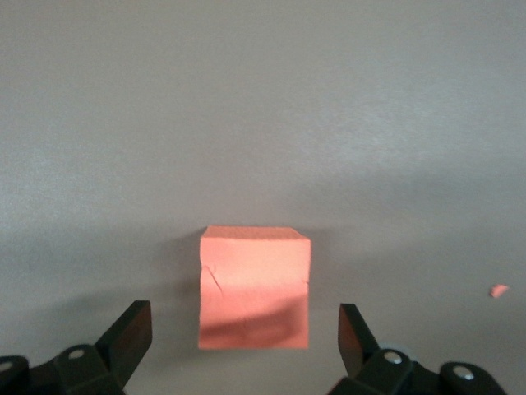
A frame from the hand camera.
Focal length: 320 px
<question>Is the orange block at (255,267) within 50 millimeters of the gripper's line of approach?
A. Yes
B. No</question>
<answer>A</answer>
